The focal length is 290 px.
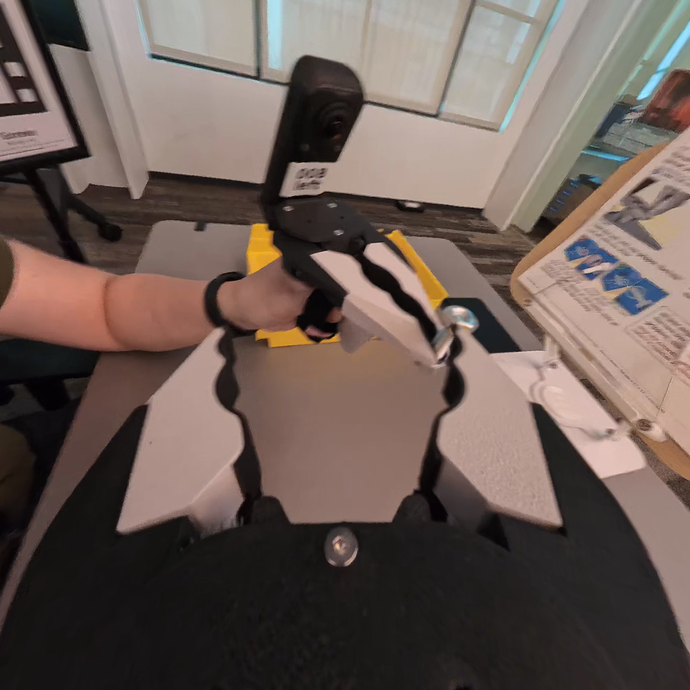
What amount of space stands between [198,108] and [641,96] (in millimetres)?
4066

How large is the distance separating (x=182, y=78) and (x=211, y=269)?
242.1 centimetres

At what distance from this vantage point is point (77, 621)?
0.045 metres

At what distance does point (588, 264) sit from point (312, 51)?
9.055 ft

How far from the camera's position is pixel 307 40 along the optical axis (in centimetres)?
208.0

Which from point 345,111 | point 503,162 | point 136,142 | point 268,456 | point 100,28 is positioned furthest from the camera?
point 503,162

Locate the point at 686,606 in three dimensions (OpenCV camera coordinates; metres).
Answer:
(0.369, 0.283, 0.313)

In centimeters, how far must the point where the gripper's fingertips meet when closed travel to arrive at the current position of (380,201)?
322.8

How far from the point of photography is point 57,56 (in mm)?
1644

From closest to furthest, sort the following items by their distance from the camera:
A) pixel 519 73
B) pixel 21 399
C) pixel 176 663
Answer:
1. pixel 176 663
2. pixel 21 399
3. pixel 519 73

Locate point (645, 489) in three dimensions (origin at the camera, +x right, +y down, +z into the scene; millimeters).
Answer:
(417, 201, 402)

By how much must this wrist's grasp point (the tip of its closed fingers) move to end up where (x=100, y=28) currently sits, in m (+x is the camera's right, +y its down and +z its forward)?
(-1.429, -1.834, 1.541)

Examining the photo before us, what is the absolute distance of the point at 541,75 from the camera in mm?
2516

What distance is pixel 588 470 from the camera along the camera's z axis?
0.066 metres

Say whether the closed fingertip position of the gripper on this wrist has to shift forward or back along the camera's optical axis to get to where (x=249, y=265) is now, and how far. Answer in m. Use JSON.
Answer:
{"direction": "forward", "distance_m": 0.369}

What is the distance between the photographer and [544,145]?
263.2cm

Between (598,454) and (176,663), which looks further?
(598,454)

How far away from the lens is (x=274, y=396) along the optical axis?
1.300 feet

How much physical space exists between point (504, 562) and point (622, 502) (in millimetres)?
510

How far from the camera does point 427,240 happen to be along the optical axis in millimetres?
821

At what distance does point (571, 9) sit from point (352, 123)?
3.663 meters

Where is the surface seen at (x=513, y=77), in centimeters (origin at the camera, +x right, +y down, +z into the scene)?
(146.7, -233.7, 252.8)

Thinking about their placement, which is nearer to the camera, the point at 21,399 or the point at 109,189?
the point at 21,399

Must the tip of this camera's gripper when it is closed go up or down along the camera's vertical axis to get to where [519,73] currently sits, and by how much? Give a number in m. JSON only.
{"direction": "up", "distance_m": 2.345}

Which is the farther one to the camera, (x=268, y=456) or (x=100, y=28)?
(x=100, y=28)

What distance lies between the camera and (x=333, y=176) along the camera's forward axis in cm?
270.9

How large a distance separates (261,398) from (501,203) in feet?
11.822
